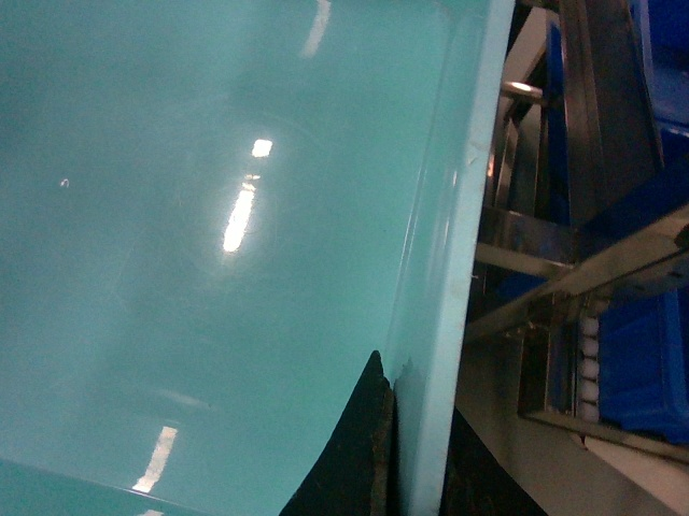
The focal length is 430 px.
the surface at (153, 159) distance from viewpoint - 18.3 cm
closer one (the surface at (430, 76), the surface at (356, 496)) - the surface at (356, 496)
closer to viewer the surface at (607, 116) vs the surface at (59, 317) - the surface at (59, 317)
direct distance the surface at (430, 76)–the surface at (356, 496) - 17.1 cm
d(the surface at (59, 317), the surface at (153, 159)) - 7.5 cm
